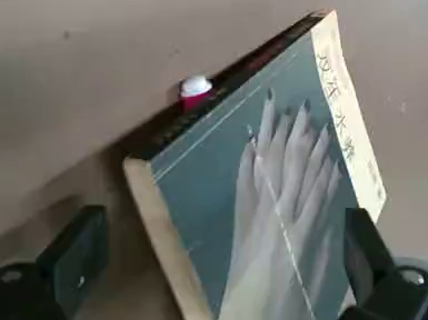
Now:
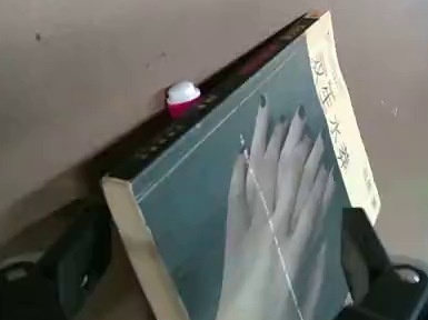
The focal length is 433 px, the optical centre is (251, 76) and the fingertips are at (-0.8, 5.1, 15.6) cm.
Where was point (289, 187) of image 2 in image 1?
[295, 174]
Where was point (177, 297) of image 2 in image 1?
[191, 269]
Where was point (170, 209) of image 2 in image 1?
[184, 189]
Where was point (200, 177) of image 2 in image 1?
[211, 161]
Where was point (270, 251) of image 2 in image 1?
[276, 234]
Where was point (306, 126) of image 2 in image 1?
[311, 118]
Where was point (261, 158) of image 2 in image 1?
[268, 146]
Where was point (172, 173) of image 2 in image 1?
[186, 157]
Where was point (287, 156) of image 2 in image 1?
[293, 145]
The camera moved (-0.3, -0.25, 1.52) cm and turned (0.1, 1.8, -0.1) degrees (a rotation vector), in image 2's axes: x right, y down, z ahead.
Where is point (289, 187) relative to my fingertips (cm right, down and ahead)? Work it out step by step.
Match in image 1: (295, 174)
Lens distortion: small
Corrected for the turn = (295, 174) rotated by (-0.1, -1.8, 0.1) degrees = (281, 175)
Parallax in y = 175 - 187 = -12 px
Pixels from centre = 175 - 76 = 99 px
Depth = (focal length * move down - pixels from centre * move ahead) / parallax = (433 * (-0.25) - 99 * 1.52) / (-12) = (-108.25 - 150.48) / (-12) = -258.73 / (-12) = 21.6 cm
Right of the camera = (x - centre x) * depth / focal length = (289 - 251) * 21.6 / 433 = 1.9 cm
Down from the camera = (y - centre y) * depth / focal length = (187 - 76) * 21.6 / 433 = 5.5 cm
From the fingertips = (right, down, depth) - fingertips = (1.9, 5.5, 21.6) - (-0.8, 5.1, 15.6) = (2.7, 0.4, 6.0) cm
Is that point where the fingertips would close? no
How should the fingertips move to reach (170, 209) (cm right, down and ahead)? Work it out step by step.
Match in image 1: (184, 189)
Lens distortion: small
Corrected for the turn = (184, 189) rotated by (-0.1, -1.8, 0.1) degrees = (170, 190)
Parallax in y = 190 - 209 = -19 px
Pixels from centre = 190 - 76 = 114 px
Depth = (focal length * move down - pixels from centre * move ahead) / parallax = (433 * (-0.25) - 114 * 1.52) / (-19) = (-108.25 - 173.28) / (-19) = -281.53 / (-19) = 14.8 cm
Right of the camera = (x - centre x) * depth / focal length = (170 - 251) * 14.8 / 433 = -2.8 cm
Down from the camera = (y - centre y) * depth / focal length = (209 - 76) * 14.8 / 433 = 4.5 cm
From the fingertips = (right, down, depth) - fingertips = (-2.8, 4.5, 14.8) - (-0.8, 5.1, 15.6) = (-2.0, -0.6, -0.8) cm
Is that point where the fingertips would close? yes
